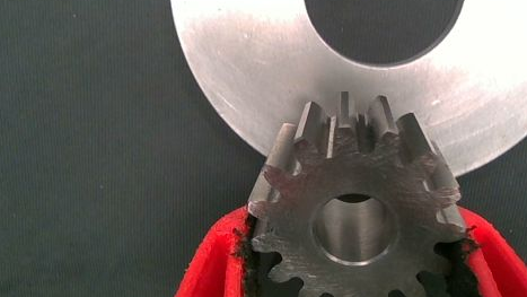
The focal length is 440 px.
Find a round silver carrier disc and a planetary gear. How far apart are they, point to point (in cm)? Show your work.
Round silver carrier disc: pixel (483, 87), depth ≈ 14.2 cm
Planetary gear: pixel (350, 189), depth ≈ 7.9 cm
Offset across the image ≈ 5.4 cm
Depth offset = 14.2 − 7.9 = 6.3 cm
Distance = √(offset across the image² + depth offset²) = √(5.4² + 6.3²) = 8.3 cm
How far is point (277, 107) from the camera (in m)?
0.149
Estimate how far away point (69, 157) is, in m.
0.163
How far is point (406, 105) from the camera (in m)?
0.145
